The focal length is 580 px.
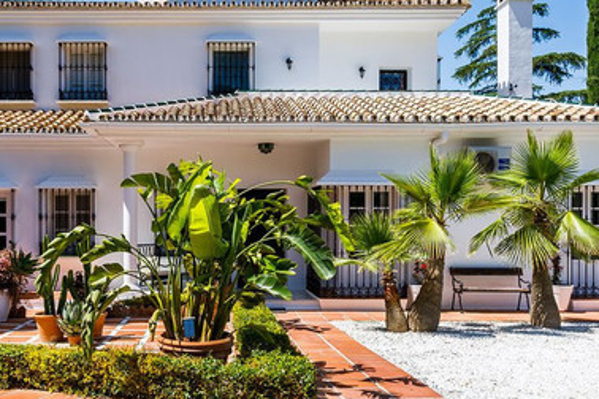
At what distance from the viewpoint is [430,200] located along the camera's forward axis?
9.83m

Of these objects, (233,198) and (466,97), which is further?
(466,97)

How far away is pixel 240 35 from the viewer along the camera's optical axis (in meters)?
17.4

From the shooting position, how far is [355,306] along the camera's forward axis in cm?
1258

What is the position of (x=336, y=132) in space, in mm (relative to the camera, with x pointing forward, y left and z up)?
(12994, -841, 1505)

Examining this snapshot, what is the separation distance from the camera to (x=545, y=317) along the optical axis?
1089 cm

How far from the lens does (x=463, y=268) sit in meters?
13.1

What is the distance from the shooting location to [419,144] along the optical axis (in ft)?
43.5

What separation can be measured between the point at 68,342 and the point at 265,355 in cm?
380

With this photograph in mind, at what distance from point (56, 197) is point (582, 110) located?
1339cm

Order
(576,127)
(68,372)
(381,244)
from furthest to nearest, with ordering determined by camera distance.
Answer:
(576,127) → (381,244) → (68,372)

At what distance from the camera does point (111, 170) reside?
1524 centimetres

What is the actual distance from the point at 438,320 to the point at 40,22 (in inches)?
563

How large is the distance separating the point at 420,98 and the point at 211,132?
6.24m

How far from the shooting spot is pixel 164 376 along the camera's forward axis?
20.0 ft

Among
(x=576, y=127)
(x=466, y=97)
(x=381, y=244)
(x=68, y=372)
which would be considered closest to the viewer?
(x=68, y=372)

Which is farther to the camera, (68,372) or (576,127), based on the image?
(576,127)

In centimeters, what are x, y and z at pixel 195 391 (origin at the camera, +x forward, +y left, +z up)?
(603, 107, -199)

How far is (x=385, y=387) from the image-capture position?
6.83m

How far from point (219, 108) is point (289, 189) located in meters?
3.17

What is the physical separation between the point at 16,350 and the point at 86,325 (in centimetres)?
103

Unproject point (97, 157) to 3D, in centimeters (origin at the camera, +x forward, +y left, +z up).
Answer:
(1514, 521, 108)

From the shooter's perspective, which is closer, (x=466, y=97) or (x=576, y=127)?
(x=576, y=127)
